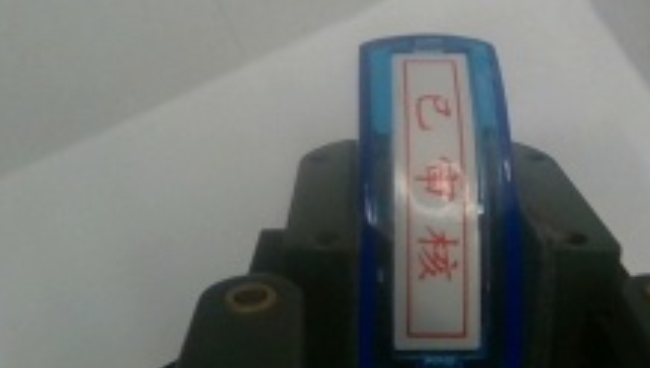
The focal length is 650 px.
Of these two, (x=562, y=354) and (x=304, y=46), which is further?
(x=304, y=46)

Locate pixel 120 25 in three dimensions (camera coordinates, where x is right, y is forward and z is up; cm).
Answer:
(-5.0, 16.2, 3.9)

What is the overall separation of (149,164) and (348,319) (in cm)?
8.5

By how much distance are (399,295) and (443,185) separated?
1.6 cm

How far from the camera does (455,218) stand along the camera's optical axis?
0.282 feet

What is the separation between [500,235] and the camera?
8.6 cm

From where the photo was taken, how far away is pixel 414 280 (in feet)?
0.284

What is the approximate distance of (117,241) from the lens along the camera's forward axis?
144mm

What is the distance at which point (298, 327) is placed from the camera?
6.7cm

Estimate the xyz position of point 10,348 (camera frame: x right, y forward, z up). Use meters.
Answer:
(-0.066, 0.142, -0.035)

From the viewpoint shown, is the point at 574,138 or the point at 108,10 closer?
the point at 574,138

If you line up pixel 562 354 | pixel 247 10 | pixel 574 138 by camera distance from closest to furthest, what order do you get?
pixel 562 354 → pixel 574 138 → pixel 247 10

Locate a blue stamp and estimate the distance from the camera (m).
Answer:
[440,206], 0.086 m

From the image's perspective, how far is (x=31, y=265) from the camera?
0.481 feet

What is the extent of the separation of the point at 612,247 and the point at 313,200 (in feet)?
0.125

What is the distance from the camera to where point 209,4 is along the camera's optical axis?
0.158 metres

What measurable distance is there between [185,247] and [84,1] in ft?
0.237

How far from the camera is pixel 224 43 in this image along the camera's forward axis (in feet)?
0.507
